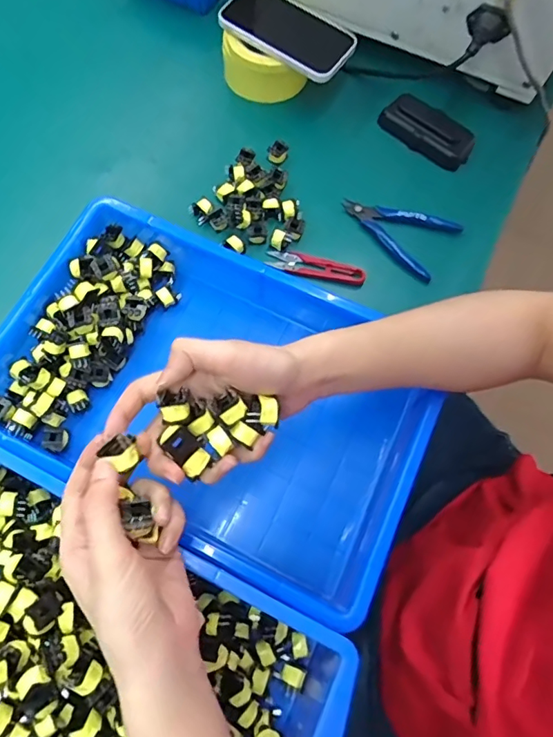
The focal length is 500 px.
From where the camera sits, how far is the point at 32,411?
41.2cm

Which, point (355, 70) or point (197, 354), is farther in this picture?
point (355, 70)

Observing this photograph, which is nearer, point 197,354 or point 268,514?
point 197,354

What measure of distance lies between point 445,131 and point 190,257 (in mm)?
324

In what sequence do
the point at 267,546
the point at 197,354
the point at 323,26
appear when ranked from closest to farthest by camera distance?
the point at 197,354, the point at 267,546, the point at 323,26

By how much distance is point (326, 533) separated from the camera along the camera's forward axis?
1.456 ft

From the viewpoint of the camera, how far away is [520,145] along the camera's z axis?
588mm

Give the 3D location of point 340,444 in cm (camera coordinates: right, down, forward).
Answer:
(5.7, 7.0, 46.6)

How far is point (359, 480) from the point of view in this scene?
1.503 ft

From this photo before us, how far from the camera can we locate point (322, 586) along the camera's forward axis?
42.1cm

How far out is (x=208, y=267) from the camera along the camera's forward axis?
488 mm

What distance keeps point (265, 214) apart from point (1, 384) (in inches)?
12.29

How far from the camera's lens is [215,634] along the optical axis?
362mm

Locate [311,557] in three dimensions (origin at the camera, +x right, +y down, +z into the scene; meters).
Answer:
(0.028, 0.160, 0.433)

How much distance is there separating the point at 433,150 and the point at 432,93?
68mm

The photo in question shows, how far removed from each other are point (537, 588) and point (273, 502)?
205mm

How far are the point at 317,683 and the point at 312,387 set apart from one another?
224mm

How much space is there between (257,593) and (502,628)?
0.170m

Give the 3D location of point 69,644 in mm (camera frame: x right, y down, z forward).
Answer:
(-136, 180, 321)

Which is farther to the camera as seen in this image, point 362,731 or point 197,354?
point 362,731

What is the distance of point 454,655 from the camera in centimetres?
44.5

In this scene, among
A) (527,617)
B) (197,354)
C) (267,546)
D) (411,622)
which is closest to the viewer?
(197,354)

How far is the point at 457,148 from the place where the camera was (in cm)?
56.0
